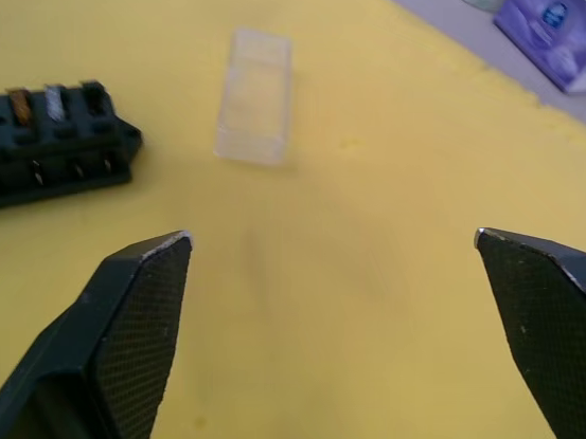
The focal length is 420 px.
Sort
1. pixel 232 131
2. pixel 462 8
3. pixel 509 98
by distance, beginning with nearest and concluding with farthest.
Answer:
pixel 232 131
pixel 509 98
pixel 462 8

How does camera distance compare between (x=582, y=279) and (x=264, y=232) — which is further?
(x=264, y=232)

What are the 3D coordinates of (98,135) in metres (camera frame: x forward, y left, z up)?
(0.177, 0.083, 0.036)

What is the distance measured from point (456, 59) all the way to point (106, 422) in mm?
370

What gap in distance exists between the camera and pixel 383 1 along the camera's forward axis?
37.8 centimetres

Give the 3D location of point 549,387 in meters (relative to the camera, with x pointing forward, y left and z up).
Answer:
(0.076, -0.047, -0.031)

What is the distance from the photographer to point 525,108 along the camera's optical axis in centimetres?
32.9

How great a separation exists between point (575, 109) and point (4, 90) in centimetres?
44.3

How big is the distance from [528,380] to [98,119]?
0.181m

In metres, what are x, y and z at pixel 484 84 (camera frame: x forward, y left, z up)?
(0.336, -0.157, 0.111)

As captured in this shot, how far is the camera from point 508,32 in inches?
16.95

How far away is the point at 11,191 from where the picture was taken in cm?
17.2

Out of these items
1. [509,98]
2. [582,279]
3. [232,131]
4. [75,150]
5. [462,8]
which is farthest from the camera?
[462,8]

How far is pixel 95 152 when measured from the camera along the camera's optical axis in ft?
0.591

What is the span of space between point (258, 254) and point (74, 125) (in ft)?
0.313

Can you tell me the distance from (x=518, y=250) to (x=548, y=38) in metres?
0.410

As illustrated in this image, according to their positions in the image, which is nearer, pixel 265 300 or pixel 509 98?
pixel 265 300

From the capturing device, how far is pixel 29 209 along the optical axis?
0.182 meters

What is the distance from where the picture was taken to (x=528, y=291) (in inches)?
3.23

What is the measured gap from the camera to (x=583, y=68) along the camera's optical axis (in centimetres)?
36.9

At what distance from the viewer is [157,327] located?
7.9 cm

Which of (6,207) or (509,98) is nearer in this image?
(6,207)

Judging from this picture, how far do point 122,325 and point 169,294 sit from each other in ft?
0.076
